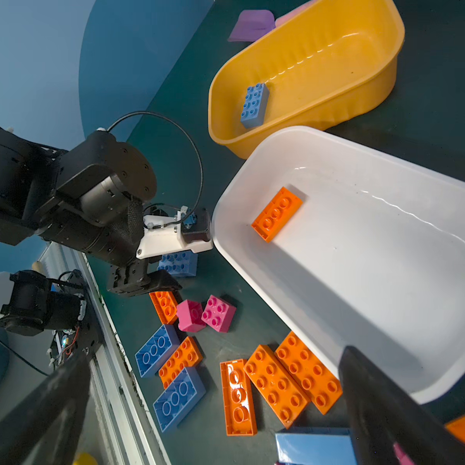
Relative to the blue lego at column 182, row 394, which way is the blue brick at column 257, row 94 in the photo: right or left? Format: JSON
=> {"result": "right"}
Along the gripper's pointing axis, does a displacement of 20 cm leave the fingertips short of the plane level with the blue lego at column 182, row 394? Format: JSON
=> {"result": false}
robot gripper, reach the blue brick at column 257, row 94: which vertical image direction? Format: JSON
=> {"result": "up"}
To end up at the yellow plastic tub at column 324, row 60, should the pink brick at column 218, row 312 be nudged left or right? Format: JSON
=> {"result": "right"}
